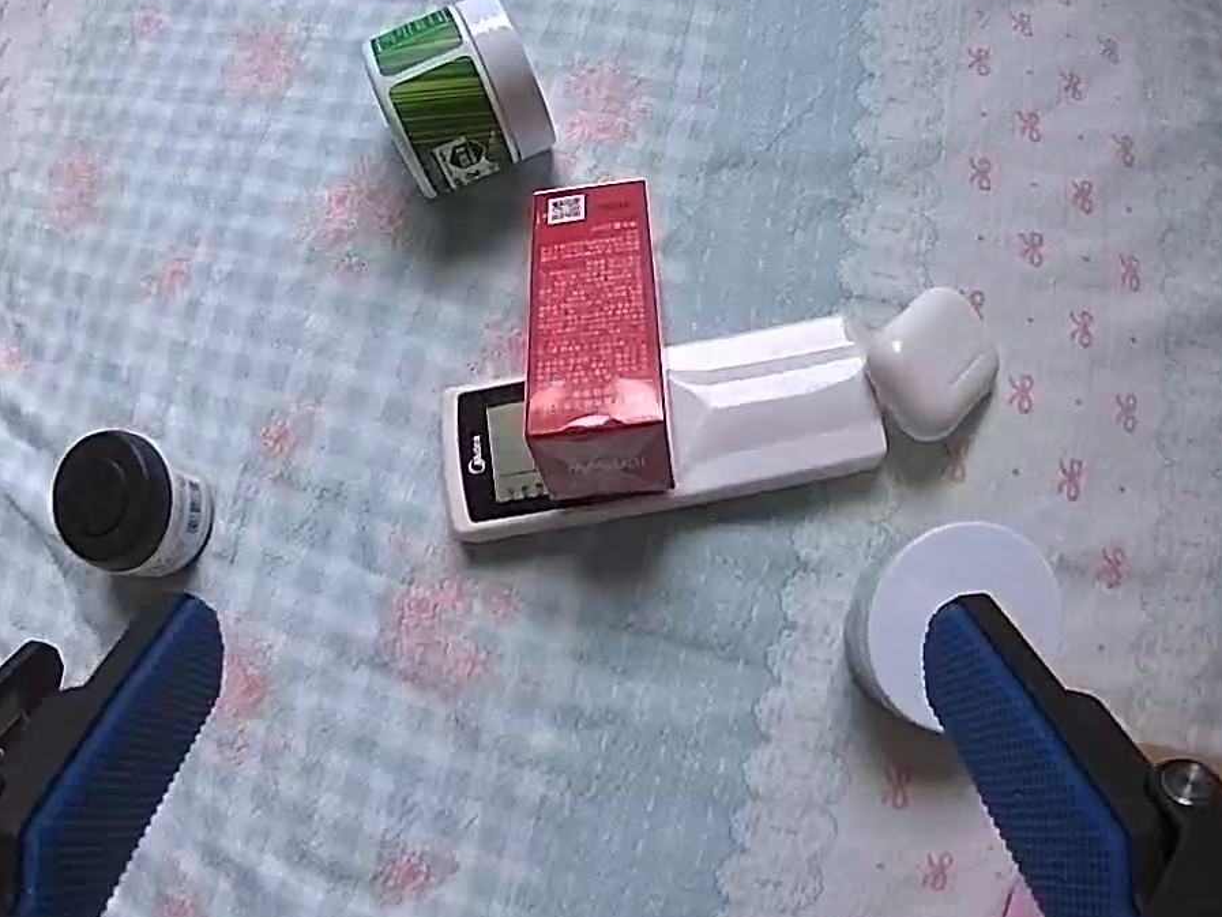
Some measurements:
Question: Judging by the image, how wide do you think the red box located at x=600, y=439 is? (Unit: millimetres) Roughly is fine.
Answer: 41

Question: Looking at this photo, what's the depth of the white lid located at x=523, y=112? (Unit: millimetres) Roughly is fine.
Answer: 298

